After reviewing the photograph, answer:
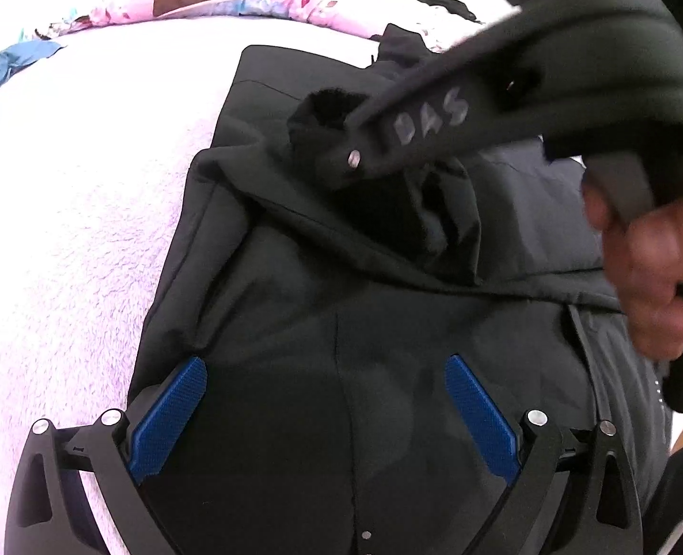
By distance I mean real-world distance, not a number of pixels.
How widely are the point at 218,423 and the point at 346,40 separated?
72.8cm

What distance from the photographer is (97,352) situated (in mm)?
97

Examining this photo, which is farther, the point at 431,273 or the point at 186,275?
the point at 431,273

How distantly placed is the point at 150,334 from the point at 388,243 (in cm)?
11.5

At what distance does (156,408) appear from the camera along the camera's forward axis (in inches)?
2.80

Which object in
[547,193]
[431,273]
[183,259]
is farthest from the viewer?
[547,193]

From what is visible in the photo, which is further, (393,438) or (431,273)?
(431,273)

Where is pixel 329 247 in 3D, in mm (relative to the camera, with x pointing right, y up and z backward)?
(-6, 14, -135)

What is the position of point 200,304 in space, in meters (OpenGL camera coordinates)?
(-0.059, -0.011, -0.113)

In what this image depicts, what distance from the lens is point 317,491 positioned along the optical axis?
0.297ft

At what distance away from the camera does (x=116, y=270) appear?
116 mm

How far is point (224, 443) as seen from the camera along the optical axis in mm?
93

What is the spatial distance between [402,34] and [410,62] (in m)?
0.056

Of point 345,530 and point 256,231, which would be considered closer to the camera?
point 345,530

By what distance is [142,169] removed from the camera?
0.488ft

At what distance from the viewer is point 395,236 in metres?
0.137

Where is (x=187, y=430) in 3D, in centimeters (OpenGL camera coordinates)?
(-5.9, -6.0, -9.2)

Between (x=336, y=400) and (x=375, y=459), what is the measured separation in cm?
3.0

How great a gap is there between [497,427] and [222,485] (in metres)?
0.096

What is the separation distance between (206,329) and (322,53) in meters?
0.511

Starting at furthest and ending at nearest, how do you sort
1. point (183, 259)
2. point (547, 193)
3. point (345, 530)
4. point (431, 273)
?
1. point (547, 193)
2. point (431, 273)
3. point (183, 259)
4. point (345, 530)

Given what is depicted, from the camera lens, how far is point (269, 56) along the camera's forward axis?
0.228m

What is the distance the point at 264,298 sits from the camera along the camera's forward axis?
0.406 feet
